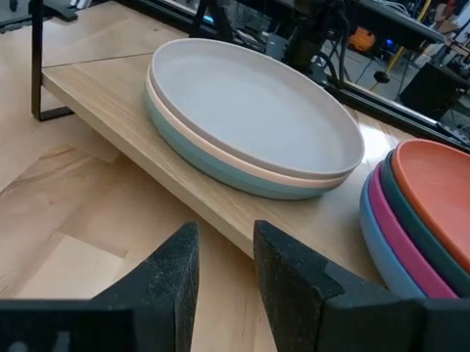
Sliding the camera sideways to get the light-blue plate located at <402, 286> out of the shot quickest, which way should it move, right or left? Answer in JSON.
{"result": "left"}
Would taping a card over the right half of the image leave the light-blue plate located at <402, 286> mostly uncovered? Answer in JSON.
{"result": "no"}
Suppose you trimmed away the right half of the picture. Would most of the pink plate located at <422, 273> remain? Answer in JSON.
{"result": "no"}
